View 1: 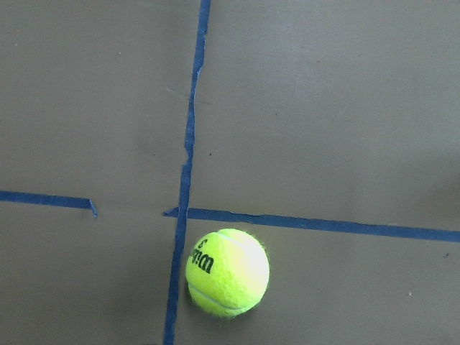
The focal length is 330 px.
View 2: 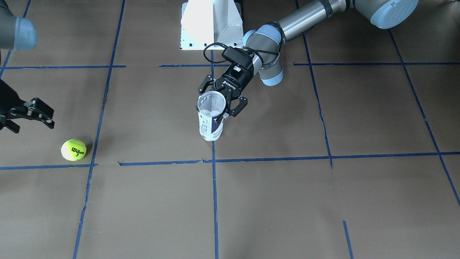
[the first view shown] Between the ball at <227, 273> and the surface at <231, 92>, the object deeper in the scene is the surface at <231, 92>.
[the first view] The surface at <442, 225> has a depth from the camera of 30.5 cm.
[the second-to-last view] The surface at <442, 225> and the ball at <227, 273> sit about 20.7 cm from each other.
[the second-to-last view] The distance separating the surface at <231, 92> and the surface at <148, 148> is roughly 9.8 cm.
